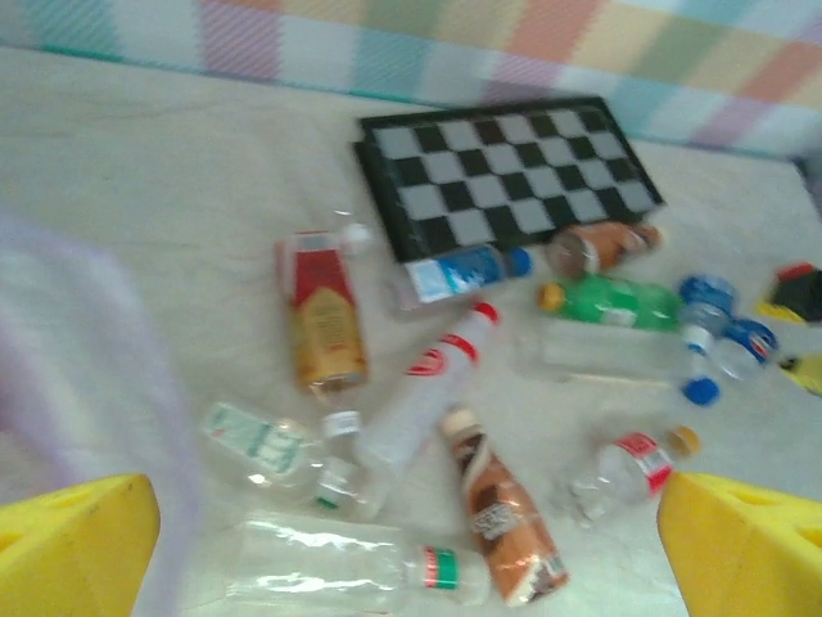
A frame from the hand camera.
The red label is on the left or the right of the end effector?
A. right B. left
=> B
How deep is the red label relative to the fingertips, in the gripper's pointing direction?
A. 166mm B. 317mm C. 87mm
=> B
